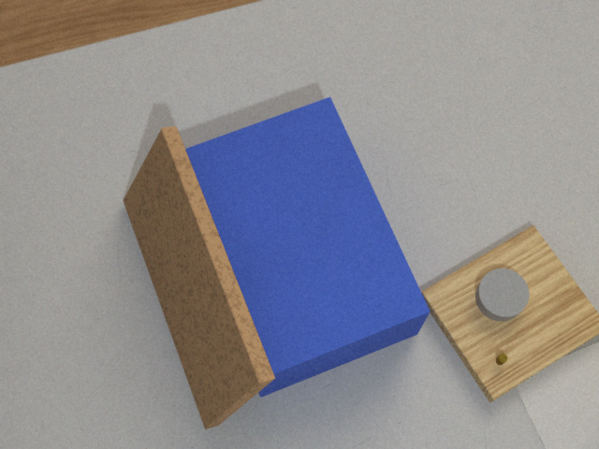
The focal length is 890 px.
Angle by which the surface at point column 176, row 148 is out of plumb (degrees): 64
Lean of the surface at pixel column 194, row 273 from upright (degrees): 27
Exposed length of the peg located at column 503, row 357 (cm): 0.8
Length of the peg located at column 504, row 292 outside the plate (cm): 1.0
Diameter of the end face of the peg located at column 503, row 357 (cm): 0.5
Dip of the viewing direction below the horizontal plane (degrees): 70
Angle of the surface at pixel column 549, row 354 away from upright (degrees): 90
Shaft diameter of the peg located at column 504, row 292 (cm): 2.6
